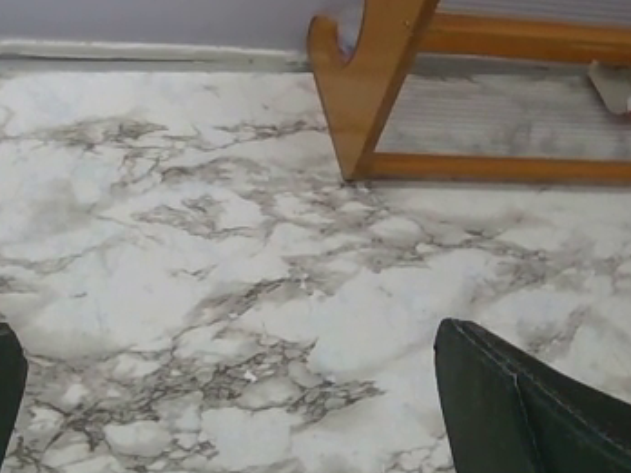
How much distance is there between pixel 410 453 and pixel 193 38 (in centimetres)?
42.0

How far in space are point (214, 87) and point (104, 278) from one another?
0.23 m

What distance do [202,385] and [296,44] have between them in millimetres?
377

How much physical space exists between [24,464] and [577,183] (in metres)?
0.52

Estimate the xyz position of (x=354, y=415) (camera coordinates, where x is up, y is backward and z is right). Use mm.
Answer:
(-118, -467, 25)

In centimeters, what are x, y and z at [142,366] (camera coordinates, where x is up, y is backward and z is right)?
(-8.4, -44.9, -11.2)

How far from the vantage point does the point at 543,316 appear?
0.56m

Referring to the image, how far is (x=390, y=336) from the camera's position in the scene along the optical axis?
0.51 m

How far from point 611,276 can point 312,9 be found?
35.5 cm

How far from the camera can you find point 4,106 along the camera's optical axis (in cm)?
55.6

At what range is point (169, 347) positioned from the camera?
1.518ft

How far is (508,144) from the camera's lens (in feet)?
2.23

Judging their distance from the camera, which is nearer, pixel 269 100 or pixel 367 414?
pixel 367 414

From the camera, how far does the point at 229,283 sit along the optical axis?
0.51 meters

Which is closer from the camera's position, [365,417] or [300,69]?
[365,417]

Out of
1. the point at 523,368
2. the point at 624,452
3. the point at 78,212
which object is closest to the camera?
the point at 624,452

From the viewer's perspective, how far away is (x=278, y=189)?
0.57 meters

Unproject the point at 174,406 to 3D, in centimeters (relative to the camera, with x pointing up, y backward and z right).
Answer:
(-10.7, -43.8, -8.8)

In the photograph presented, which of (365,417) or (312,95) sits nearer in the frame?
(365,417)

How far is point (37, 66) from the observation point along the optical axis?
59.5 cm

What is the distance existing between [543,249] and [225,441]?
1.048 feet

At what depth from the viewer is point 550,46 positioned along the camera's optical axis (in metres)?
0.51

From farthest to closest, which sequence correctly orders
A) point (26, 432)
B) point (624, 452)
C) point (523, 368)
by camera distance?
point (26, 432) → point (523, 368) → point (624, 452)
